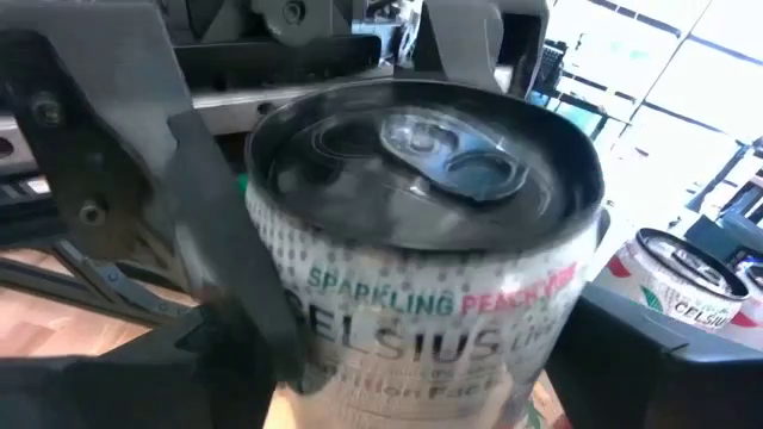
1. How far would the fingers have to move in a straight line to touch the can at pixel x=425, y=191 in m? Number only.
0.048
